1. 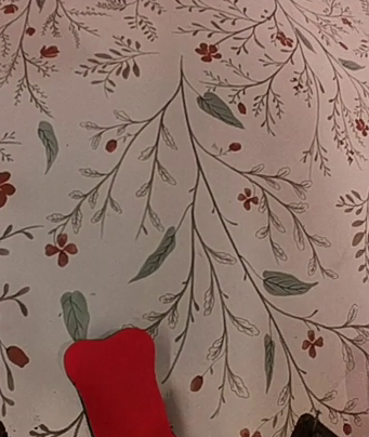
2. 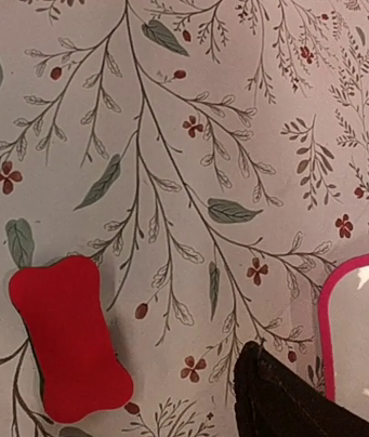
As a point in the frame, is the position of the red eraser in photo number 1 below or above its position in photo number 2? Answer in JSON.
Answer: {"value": "below"}
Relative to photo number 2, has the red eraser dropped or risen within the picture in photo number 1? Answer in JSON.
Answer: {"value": "dropped"}
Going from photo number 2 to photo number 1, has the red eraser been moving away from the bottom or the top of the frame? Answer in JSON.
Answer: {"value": "the top"}
